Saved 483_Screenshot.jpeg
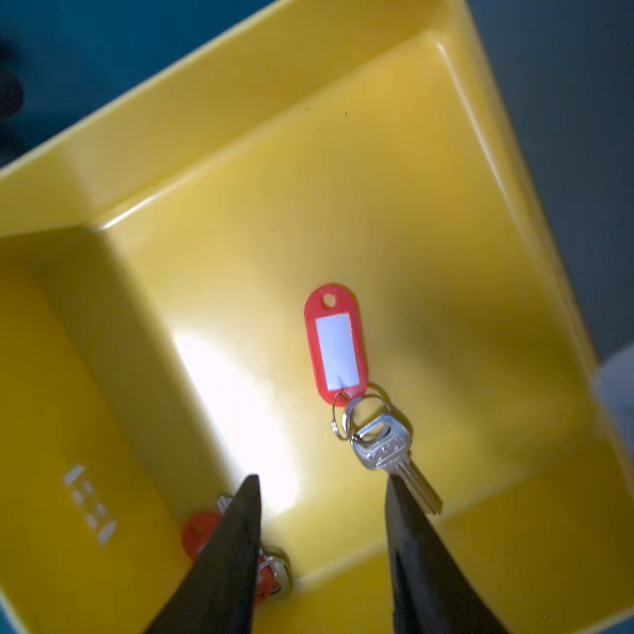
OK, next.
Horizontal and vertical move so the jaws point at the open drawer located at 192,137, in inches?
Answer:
1.7 inches left and 3.2 inches up.
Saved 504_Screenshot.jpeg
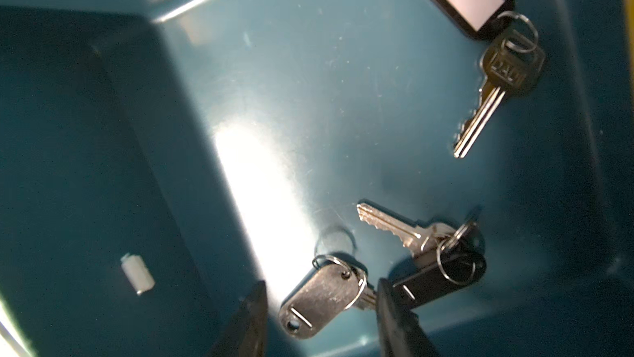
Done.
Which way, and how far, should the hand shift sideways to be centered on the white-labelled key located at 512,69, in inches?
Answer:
3.1 inches right.
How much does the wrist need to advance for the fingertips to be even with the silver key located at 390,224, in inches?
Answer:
~1.5 inches.
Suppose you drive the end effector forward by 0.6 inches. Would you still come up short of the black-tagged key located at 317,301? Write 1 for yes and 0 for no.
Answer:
1
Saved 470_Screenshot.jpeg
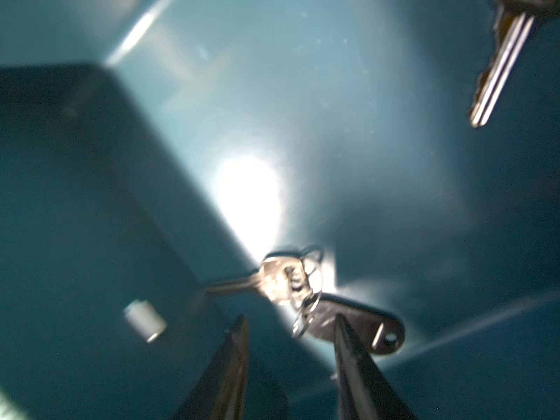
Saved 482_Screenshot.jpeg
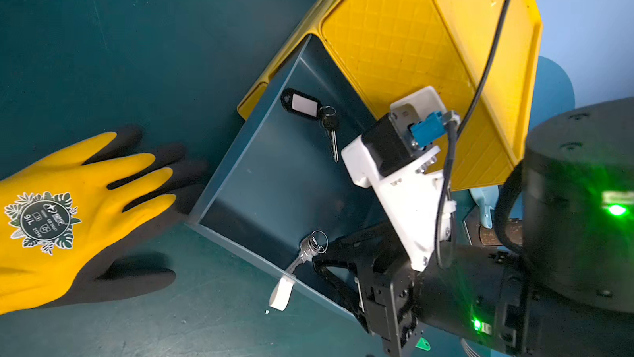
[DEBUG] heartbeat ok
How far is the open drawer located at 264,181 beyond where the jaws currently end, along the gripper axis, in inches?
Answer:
~6.0 inches.
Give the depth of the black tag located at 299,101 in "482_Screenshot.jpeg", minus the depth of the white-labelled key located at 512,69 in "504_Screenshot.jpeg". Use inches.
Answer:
5.1 inches.
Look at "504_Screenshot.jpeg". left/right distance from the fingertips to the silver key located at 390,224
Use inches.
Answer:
1.4 inches right.
